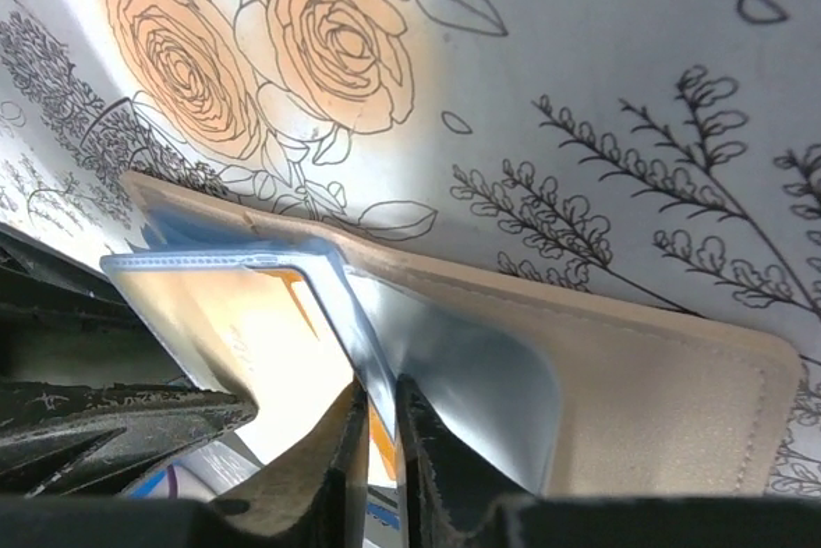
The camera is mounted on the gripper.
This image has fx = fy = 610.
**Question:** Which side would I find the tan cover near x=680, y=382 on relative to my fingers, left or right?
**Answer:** Right

